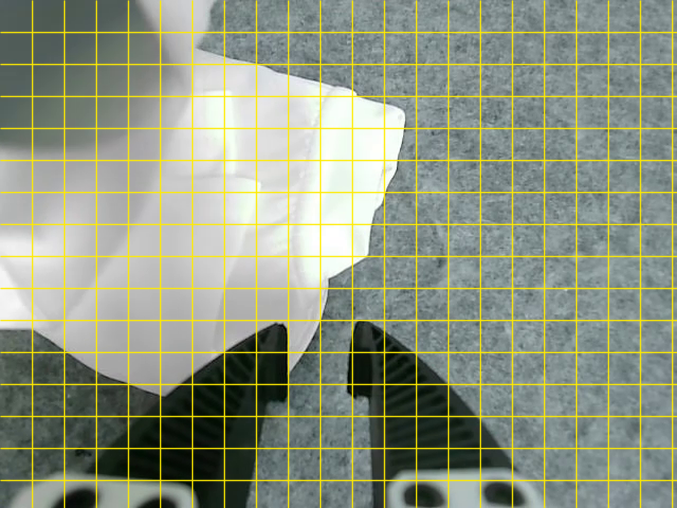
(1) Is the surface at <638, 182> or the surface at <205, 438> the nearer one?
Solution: surface at <205, 438>
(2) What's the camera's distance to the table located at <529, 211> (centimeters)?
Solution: 18.0
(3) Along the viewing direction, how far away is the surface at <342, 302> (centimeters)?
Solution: 17.1
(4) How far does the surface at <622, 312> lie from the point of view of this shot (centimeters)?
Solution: 16.9
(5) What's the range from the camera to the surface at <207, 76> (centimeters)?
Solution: 16.3
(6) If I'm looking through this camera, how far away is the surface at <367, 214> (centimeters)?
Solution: 15.6
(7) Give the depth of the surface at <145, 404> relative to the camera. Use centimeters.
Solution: 16.1
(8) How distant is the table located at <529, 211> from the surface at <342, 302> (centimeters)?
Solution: 7.8
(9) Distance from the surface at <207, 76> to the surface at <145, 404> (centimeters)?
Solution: 11.2
